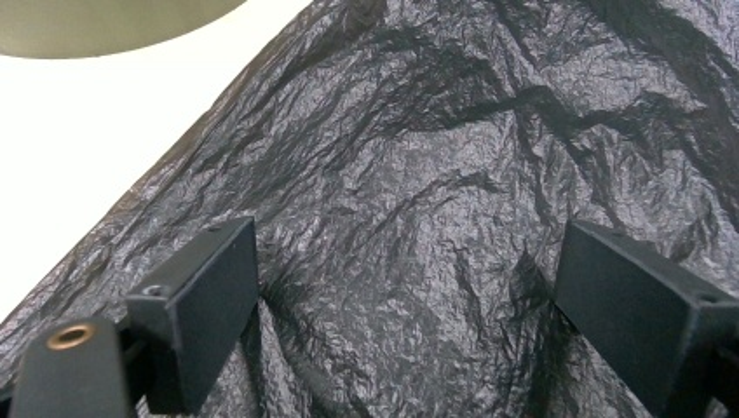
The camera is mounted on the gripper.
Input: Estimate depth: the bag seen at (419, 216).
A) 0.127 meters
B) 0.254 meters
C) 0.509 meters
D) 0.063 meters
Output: A
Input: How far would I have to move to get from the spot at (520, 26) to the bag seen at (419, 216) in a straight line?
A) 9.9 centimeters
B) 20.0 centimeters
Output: A
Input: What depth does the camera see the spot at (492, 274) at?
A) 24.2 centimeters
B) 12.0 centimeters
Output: B
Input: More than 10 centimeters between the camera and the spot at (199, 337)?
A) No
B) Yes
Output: A
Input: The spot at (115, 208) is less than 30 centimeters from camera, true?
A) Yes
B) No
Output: A
